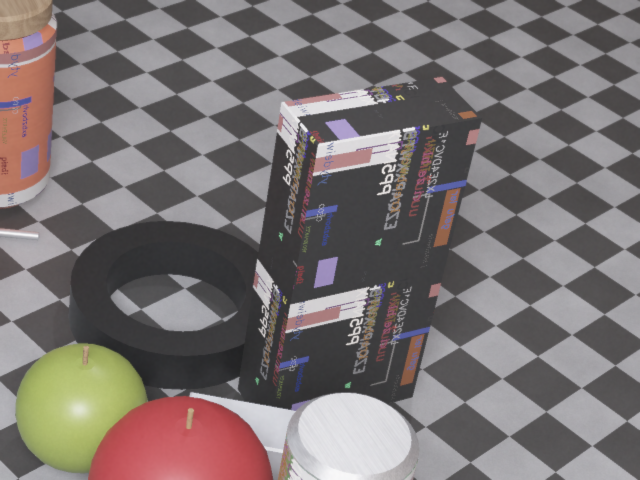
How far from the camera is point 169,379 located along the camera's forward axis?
0.790 m

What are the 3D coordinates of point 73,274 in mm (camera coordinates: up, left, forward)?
(-19, 133, 819)

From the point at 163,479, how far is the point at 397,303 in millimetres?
169

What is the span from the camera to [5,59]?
32.48 inches

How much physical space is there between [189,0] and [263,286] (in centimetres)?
43.2

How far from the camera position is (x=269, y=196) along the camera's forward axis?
28.41 inches

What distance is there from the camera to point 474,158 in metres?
1.010

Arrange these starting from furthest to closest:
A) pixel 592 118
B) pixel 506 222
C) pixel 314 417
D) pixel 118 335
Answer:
pixel 592 118, pixel 506 222, pixel 118 335, pixel 314 417

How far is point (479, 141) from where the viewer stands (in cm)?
102.8

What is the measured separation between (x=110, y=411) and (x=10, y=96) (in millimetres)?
221

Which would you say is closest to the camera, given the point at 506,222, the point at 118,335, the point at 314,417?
the point at 314,417

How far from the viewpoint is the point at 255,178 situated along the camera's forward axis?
0.956 meters

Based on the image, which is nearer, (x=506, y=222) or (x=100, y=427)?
(x=100, y=427)

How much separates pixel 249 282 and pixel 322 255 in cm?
13.0

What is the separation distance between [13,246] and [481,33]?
0.439 metres

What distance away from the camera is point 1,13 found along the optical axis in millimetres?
816

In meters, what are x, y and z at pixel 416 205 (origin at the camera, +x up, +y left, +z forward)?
(0.016, -0.046, 0.722)

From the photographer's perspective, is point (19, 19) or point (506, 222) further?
point (506, 222)

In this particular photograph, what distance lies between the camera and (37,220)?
890mm

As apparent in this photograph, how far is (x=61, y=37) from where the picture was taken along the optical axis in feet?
3.463

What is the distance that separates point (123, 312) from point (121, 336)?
1.9cm

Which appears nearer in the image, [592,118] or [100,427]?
[100,427]

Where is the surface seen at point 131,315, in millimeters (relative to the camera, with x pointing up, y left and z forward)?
(-42, 104, 836)
